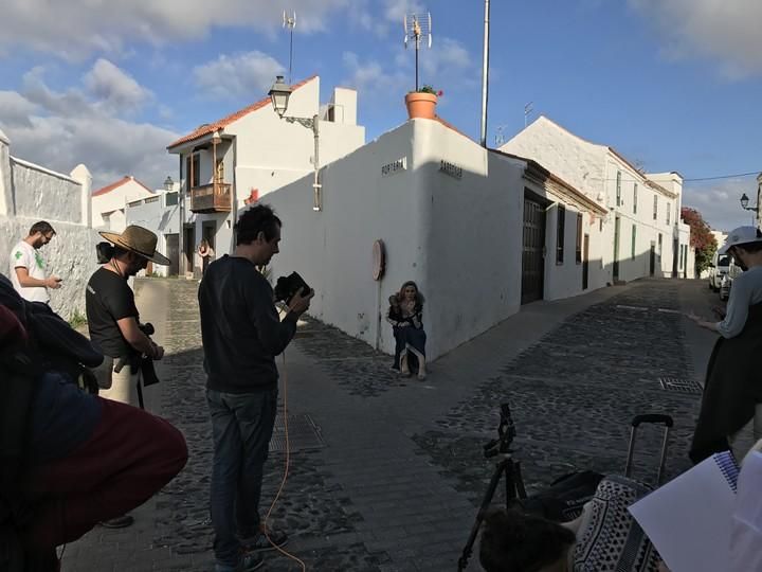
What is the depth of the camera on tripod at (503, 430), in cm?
291.5
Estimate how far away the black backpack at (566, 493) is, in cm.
270.9
